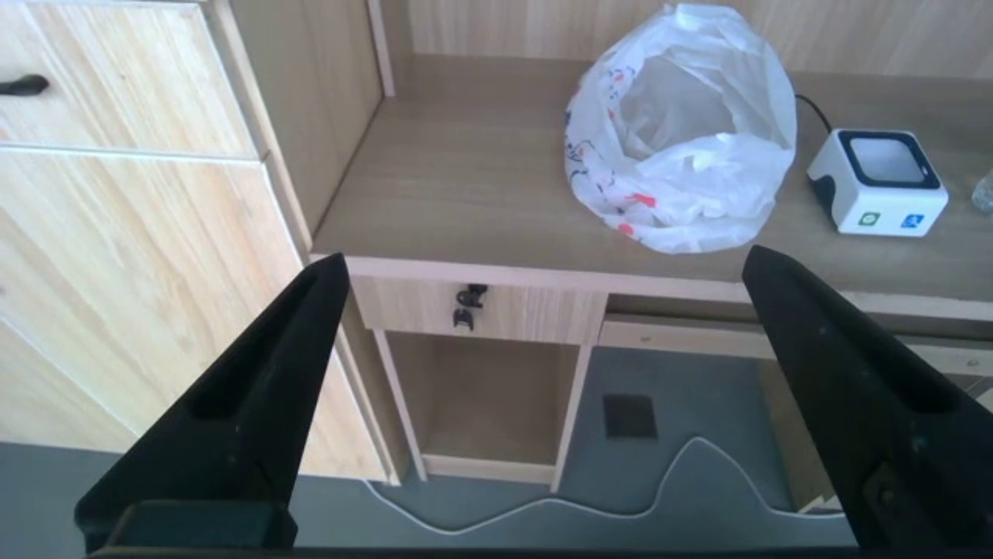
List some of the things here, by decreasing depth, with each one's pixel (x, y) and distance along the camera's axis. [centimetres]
1. wooden cabinet: [481, 409]; 105.5 cm
2. white plastic bag: [680, 135]; 66.6 cm
3. wooden cabinet: [148, 76]; 41.0 cm

